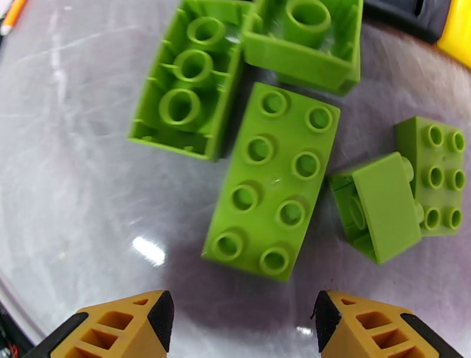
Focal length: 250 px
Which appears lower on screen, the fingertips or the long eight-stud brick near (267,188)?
the fingertips

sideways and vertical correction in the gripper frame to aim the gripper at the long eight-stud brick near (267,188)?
0.2 inches right, 1.8 inches up

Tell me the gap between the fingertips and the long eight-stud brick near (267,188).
1.9 inches

